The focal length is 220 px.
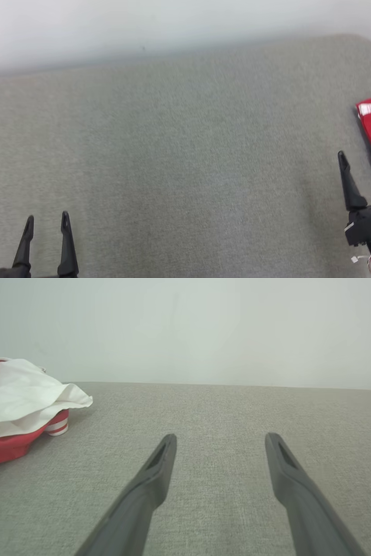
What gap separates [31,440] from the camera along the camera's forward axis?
230mm

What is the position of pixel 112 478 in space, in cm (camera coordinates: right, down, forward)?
(-6.6, 5.7, 20.3)

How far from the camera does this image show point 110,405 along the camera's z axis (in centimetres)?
32.5

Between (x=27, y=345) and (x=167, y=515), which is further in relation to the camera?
(x=27, y=345)

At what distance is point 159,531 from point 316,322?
1.854 ft

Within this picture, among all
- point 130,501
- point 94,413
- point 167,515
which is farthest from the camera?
point 94,413

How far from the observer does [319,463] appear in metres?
0.204

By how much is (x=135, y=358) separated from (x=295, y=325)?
392 millimetres

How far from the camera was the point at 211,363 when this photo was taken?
1.799 feet

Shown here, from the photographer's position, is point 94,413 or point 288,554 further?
point 94,413

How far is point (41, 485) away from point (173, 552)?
13.6cm

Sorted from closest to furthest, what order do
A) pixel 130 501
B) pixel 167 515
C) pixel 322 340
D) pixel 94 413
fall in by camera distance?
1. pixel 130 501
2. pixel 167 515
3. pixel 94 413
4. pixel 322 340

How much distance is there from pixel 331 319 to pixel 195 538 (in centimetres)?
57.7

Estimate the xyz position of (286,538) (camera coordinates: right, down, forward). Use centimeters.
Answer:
(7.6, 9.2, 14.7)

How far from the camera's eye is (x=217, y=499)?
17.7 centimetres

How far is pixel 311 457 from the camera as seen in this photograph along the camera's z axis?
21.2cm

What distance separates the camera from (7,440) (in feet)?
0.699

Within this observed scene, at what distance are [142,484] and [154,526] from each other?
0.105 meters

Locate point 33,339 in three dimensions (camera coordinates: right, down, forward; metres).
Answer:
(-0.341, -0.174, 0.543)

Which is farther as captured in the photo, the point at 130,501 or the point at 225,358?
the point at 225,358

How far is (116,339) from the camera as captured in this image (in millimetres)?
534

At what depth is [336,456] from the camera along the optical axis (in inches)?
8.35

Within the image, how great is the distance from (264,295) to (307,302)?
0.103 m
